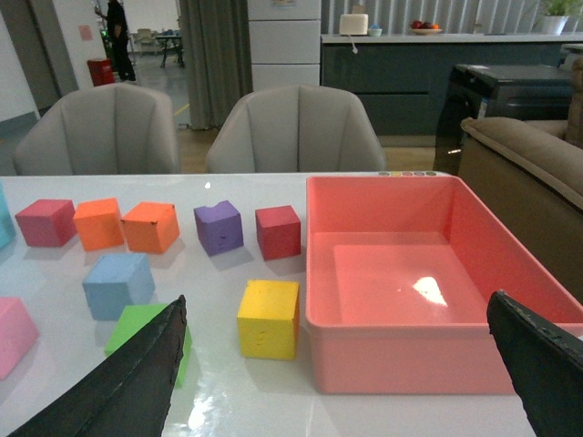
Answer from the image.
Of the point at (x=264, y=135) and the pink bin at (x=401, y=365), which has the smaller depth? Reply in plain English.
Answer: the pink bin at (x=401, y=365)
Distance of the point at (x=346, y=293) from the lens? Roughly is fine. Reply in plain English.
Answer: The camera is 50 cm from the point at (x=346, y=293).
How far would I have to move to get from the point at (x=42, y=389) to the pink bin at (x=401, y=365) in a straight line? Roughly is fine. Reply in plain English.
Answer: Around 37 cm.
